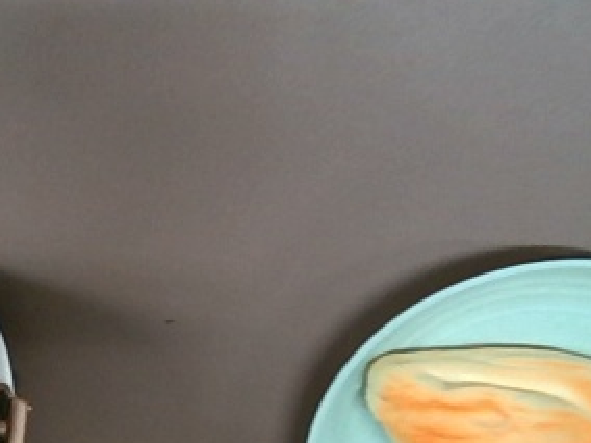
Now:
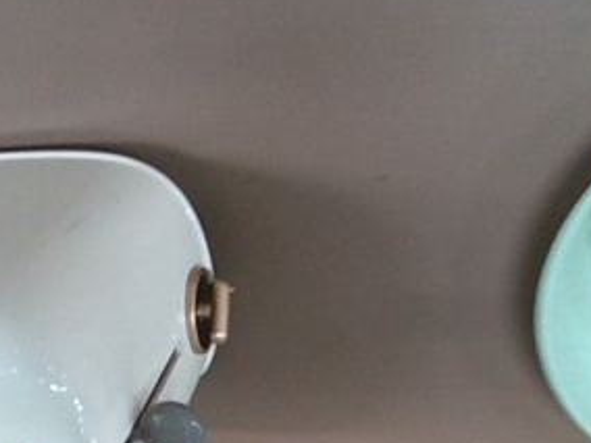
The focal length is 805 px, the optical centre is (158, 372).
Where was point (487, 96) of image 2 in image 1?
[273, 262]
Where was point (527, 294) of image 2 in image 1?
[298, 442]
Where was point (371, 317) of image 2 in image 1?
out of view
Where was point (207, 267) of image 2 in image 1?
[7, 382]
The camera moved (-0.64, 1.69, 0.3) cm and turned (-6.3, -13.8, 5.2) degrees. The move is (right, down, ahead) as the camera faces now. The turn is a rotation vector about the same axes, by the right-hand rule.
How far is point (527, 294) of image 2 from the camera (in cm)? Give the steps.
Match in image 1: (298, 442)
Lens distortion: small
Corrected for the turn = (298, 442) rotated by (6.3, 13.8, -5.2) degrees = (512, 332)
Parallax in y = 332 - 294 = 38 px
Pixels from centre = 332 - 372 = -40 px
Depth = (focal length · move down - pixels from centre · move ahead) / parallax = (805 · 1.69 - (-40) · 0.3) / 38 = (1360.45 - (-12)) / 38 = 1372.45 / 38 = 36.1 cm
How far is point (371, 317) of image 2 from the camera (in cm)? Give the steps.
Match in image 1: out of view, so can't triangulate
Depth by eye ≈ 38.5 cm
